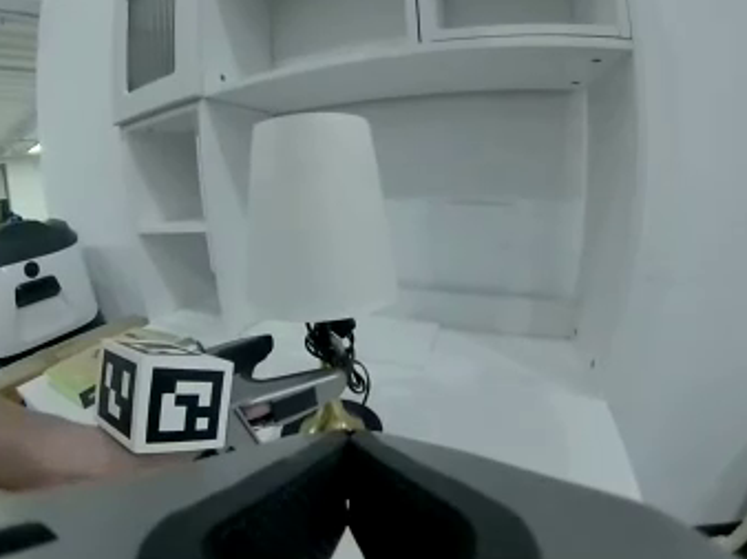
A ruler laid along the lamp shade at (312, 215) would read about 17.6 cm.
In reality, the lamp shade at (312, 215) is 12.4 cm wide.
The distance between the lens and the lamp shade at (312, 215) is 27.5 cm.
